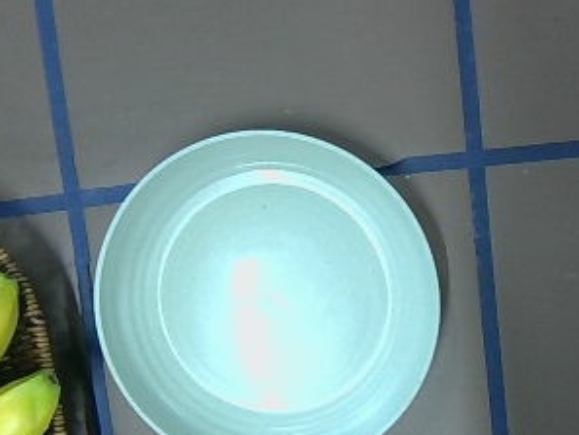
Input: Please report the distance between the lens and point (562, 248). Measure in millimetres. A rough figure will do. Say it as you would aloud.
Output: five hundred twenty-one millimetres
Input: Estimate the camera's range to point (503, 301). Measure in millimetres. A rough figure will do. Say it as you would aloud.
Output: five hundred twenty-eight millimetres
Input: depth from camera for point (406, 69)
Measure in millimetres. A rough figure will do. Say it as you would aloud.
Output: five hundred twenty-six millimetres
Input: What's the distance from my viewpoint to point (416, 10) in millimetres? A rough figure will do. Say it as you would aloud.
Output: five hundred twenty-two millimetres
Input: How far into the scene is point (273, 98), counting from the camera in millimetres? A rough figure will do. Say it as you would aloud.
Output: five hundred thirty-seven millimetres
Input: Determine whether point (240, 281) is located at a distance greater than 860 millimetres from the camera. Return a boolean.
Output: false
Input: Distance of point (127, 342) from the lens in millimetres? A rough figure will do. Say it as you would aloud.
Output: five hundred forty-three millimetres
